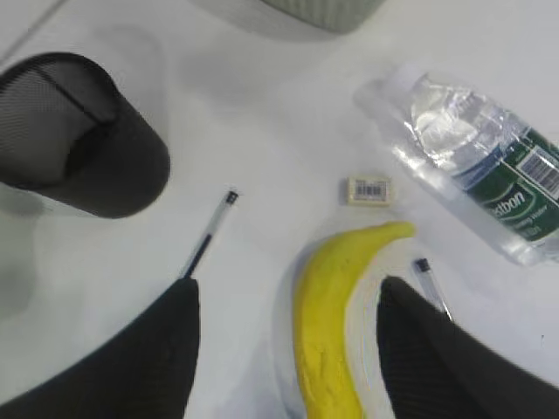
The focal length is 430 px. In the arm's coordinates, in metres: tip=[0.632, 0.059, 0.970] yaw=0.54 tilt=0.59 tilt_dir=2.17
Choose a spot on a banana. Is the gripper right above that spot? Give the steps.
Banana: at (336, 314)
Spot straight below the gripper: (293, 299)
Error right in the image ≈ 0.028 m
Error up in the image ≈ -0.008 m
Image right, in the arm's axes = (cos(yaw), sin(yaw)) = (cos(0.54), sin(0.54)) = (0.858, 0.514)
Image up, in the arm's axes = (-sin(yaw), cos(yaw)) = (-0.514, 0.858)
Move = error right × image right + error up × image up = 0.028 × (0.858, 0.514) + (-0.008) × (-0.514, 0.858) = (0.028, 0.008) m
Goal = tip + move = (0.632, 0.059) + (0.028, 0.008) = (0.660, 0.067) m
Distance to move = √(0.028² + 0.008²) = 0.029 m
Lined up (within 0.02 m)? 0.029 ≥ 0.02, so no
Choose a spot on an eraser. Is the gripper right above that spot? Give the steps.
Eraser: at (368, 188)
Spot straight below the gripper: (293, 299)
Error right in the image ≈ 0.055 m
Error up in the image ≈ 0.080 m
Image right, in the arm's axes = (cos(yaw), sin(yaw)) = (cos(0.54), sin(0.54)) = (0.858, 0.514)
Image up, in the arm's axes = (-sin(yaw), cos(yaw)) = (-0.514, 0.858)
Move = error right × image right + error up × image up = 0.055 × (0.858, 0.514) + 0.080 × (-0.514, 0.858) = (0.006, 0.097) m
Goal = tip + move = (0.632, 0.059) + (0.006, 0.097) = (0.638, 0.156) m
Distance to move = √(0.006² + 0.097²) = 0.097 m
Lined up (within 0.02 m)? 0.097 ≥ 0.02, so no
